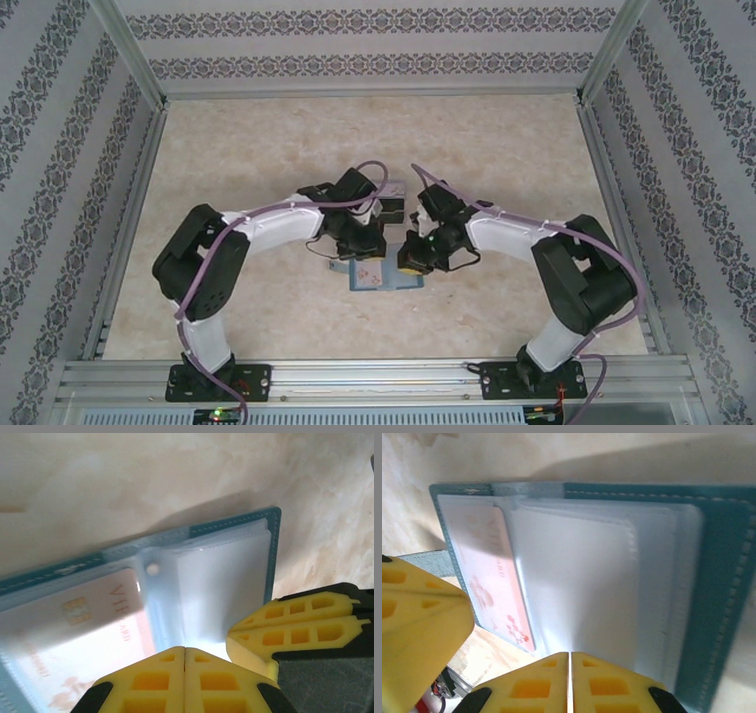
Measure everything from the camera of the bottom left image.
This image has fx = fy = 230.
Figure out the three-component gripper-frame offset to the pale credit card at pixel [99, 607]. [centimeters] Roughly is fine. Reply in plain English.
It's 4 centimeters left, 2 centimeters up and 1 centimeter forward.
